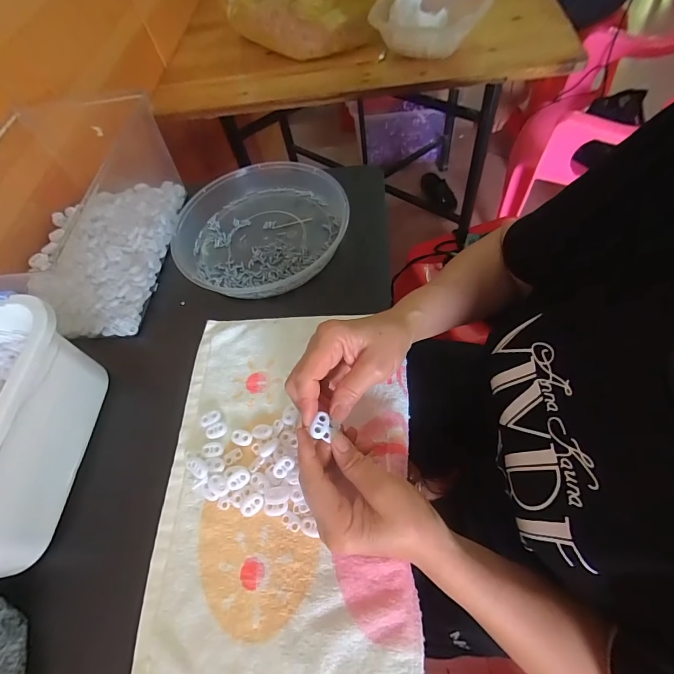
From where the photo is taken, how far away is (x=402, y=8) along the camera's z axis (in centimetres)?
71.4

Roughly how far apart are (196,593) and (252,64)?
3.275 feet

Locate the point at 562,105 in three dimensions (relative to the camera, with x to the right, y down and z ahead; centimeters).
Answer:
(76.3, -78.3, 123.0)

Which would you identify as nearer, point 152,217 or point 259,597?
point 259,597

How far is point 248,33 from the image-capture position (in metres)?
0.819

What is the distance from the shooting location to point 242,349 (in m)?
0.421

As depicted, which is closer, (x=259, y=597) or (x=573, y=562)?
(x=573, y=562)

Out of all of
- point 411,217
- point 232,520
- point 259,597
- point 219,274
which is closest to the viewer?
point 259,597

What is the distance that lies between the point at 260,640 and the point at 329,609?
5.8 centimetres

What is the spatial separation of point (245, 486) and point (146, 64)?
108.3 centimetres

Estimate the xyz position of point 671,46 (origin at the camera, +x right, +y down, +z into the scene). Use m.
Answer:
(0.969, -0.842, 1.052)

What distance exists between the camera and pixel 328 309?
842mm

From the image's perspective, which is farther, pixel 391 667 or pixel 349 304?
pixel 349 304

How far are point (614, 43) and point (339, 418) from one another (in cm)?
158.0

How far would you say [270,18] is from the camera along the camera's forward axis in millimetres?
768

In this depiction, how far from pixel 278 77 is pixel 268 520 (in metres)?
0.859

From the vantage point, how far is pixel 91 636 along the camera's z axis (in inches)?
15.57

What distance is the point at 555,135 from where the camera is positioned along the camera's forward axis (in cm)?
97.7

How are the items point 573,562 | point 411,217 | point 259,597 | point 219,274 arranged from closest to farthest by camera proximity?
point 573,562
point 259,597
point 219,274
point 411,217

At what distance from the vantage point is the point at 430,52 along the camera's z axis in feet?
2.294

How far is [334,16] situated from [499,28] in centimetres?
34.0

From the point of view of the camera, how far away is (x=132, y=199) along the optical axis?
562 millimetres

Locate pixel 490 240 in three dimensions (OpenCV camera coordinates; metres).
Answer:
(0.178, -0.111, 0.420)
